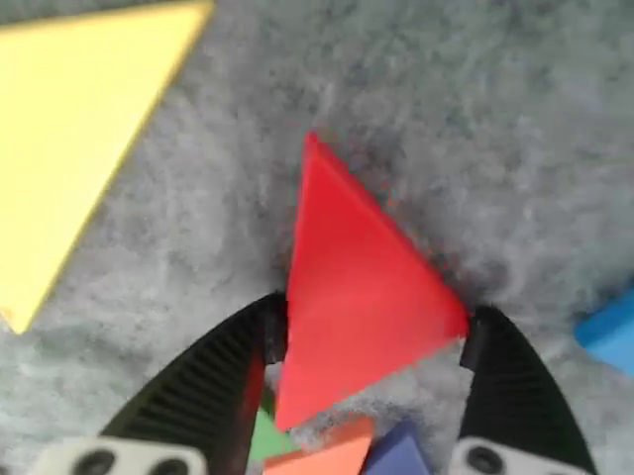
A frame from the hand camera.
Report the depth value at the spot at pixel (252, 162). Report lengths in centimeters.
Looks like 10.9 cm.
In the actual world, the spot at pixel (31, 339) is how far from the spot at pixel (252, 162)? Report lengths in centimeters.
approx 10.4 cm
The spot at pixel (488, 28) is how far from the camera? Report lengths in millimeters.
The depth is 89 mm.
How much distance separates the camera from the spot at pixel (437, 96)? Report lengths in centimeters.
It's 9.7 cm away.
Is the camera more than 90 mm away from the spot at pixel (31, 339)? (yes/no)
Yes
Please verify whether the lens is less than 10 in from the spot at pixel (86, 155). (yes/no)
Yes
